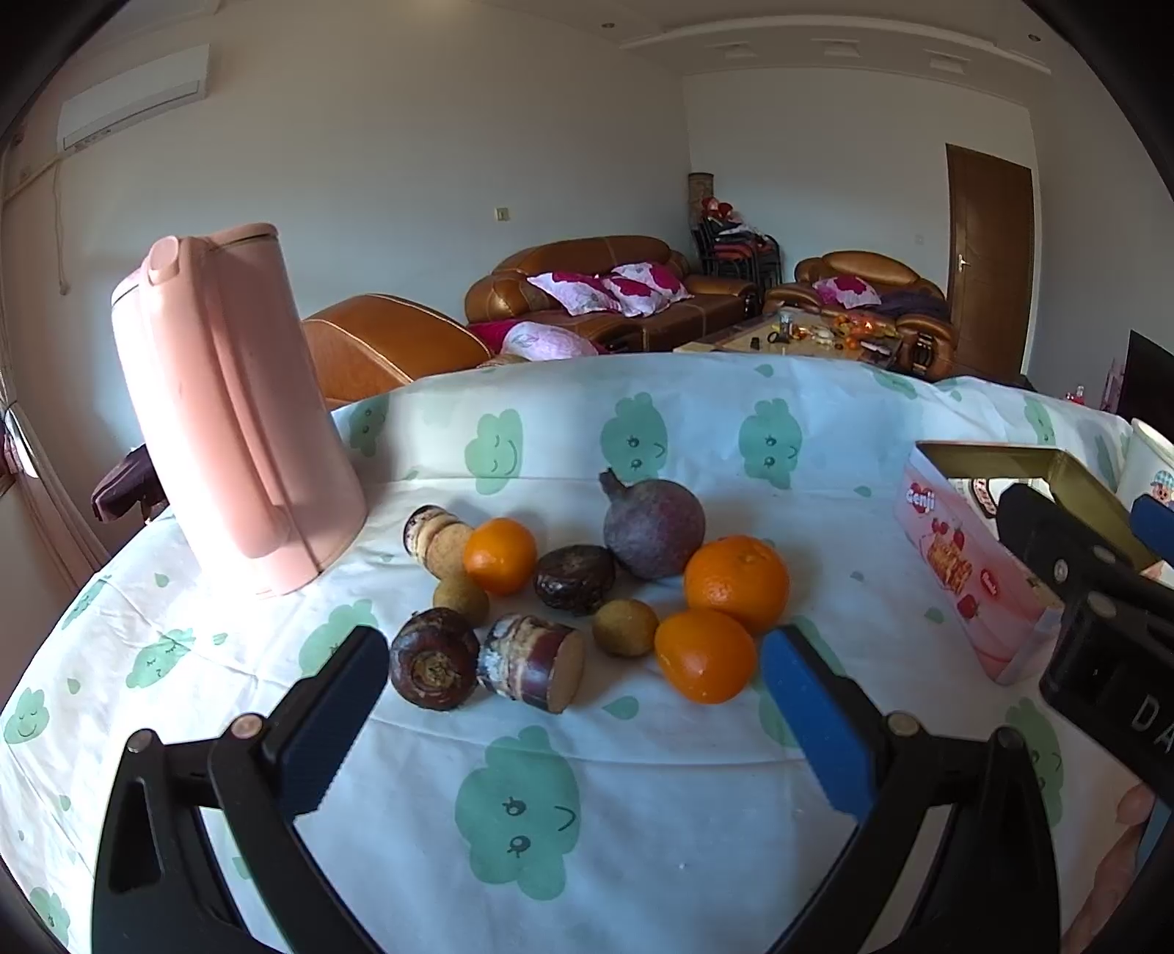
0.61 inches of clearance, enough for the wrinkled dark fruit seen at (574, 578)? (Y/N) N.
How far apart, point to point, are the wrinkled dark fruit seen at (574, 578) and the dark purple pomegranate-like fruit seen at (654, 527) (inches)? 1.6
In terms of depth, which comes first from the camera: the cloud-print tablecloth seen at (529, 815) or the wrinkled dark fruit seen at (574, 578)? cloud-print tablecloth
